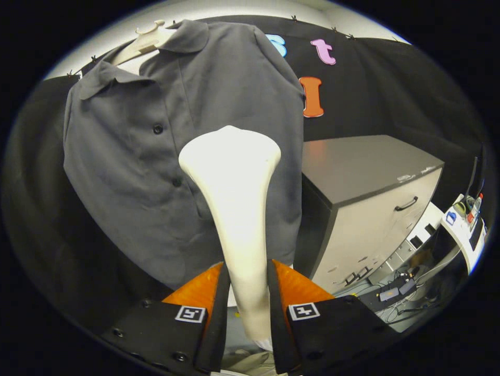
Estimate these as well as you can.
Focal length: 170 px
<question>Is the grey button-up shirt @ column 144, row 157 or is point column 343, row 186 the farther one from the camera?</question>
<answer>point column 343, row 186</answer>
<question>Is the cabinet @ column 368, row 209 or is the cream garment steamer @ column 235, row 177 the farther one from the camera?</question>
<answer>cabinet</answer>
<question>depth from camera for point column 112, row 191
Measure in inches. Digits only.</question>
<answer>9.2</answer>
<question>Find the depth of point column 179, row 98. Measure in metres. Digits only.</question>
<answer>0.206</answer>
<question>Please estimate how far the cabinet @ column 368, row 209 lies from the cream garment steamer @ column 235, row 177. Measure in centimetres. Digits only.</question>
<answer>30.1</answer>
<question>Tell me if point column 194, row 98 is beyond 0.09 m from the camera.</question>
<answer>Yes.</answer>
